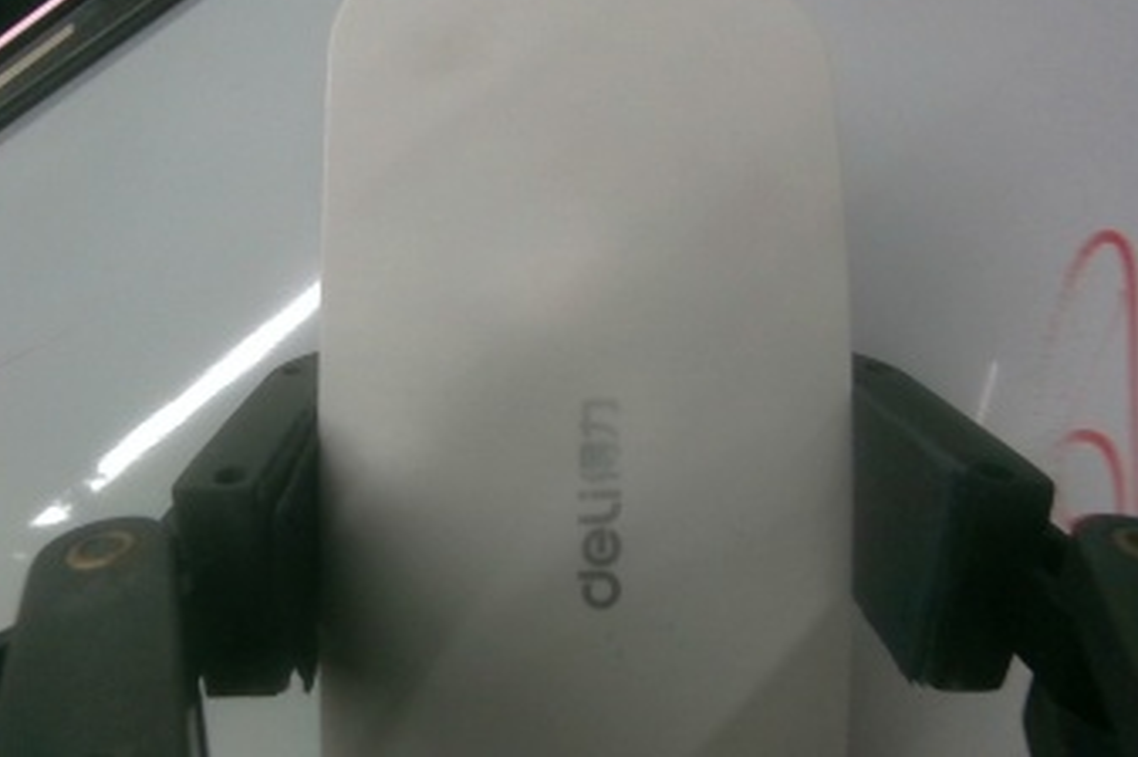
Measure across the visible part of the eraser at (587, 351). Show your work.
Real size ≈ 6.1 cm
Endpoints: (322, 351), (849, 351)
Size in pixels = 849 − 322 = 527 px
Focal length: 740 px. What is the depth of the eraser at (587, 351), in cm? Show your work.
Distance = focal length × real size / size in pixels = 740 × 6.1 / 527 = 8.6 cm
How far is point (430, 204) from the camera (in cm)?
8.3
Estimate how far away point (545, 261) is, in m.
0.083
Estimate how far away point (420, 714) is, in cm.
8.2
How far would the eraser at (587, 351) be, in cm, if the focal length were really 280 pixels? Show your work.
Distance = focal length × real size / size in pixels = 280 × 6.1 / 527 = 3.2 cm
